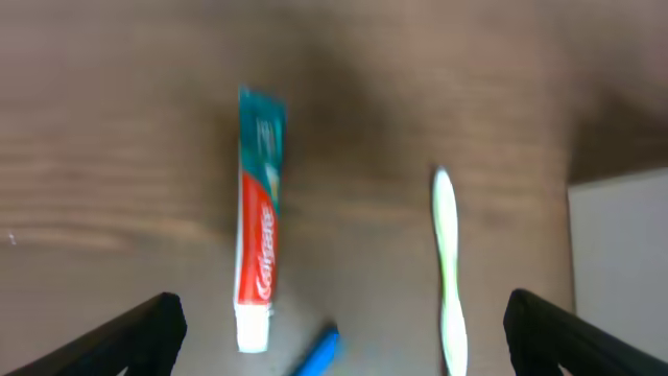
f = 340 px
For the toothpaste tube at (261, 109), give the up-or-down offset from the gripper's boresight in the wrist image.
Move 2.5 centimetres up.

Do I correct left or right to get aligned with the toothpaste tube?
It's left for the toothpaste tube.

Is the toothpaste tube still farther away than 30 centimetres along the line the tool tip is pointing? Write 1 for yes and 0 for no.
0

